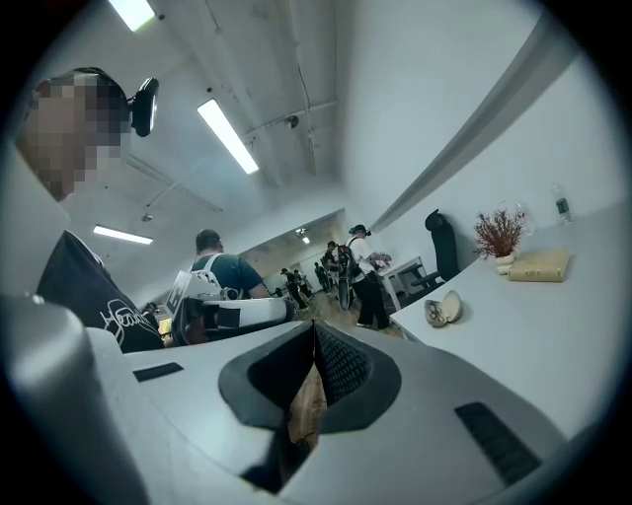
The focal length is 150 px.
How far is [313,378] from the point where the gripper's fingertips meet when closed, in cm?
189.4

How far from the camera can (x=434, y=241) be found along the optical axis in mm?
1310

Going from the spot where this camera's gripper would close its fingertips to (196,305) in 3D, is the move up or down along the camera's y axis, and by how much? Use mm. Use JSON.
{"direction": "down", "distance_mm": 26}

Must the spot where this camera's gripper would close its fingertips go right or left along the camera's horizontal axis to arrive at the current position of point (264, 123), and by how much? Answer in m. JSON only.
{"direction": "left", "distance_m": 0.710}

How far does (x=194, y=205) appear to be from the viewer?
8.686 feet

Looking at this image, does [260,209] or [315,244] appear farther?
[315,244]

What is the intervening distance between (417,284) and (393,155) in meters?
1.217

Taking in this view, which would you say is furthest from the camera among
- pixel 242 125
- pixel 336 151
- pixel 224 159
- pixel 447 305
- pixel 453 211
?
pixel 336 151

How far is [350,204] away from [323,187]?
2.309ft

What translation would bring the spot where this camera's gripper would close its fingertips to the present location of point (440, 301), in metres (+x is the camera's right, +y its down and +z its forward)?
(0.554, 0.177, 0.421)

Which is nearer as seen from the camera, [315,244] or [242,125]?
[242,125]

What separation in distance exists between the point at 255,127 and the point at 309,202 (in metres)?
1.799

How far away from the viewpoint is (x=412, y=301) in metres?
1.304

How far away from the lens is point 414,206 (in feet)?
4.901

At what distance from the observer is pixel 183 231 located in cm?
312.3

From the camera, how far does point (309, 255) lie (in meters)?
4.967

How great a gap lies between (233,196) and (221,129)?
201.6 centimetres

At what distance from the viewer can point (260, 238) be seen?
10.284 feet

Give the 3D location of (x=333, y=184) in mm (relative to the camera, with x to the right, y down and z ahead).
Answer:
(367, -1440, 3168)

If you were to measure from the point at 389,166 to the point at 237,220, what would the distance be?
3.191m

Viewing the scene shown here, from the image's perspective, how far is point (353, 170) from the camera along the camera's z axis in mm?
2254

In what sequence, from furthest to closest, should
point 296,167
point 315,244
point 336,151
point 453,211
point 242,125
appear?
point 315,244 > point 296,167 > point 336,151 > point 242,125 > point 453,211

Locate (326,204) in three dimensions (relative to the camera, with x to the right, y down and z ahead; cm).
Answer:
(20.5, -96.3, 313.0)

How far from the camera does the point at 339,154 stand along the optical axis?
2.451 metres

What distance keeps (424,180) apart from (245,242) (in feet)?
10.871

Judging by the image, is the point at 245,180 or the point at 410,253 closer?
the point at 410,253

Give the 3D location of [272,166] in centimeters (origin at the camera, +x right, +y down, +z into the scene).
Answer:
(-84.9, -158.0, 255.9)
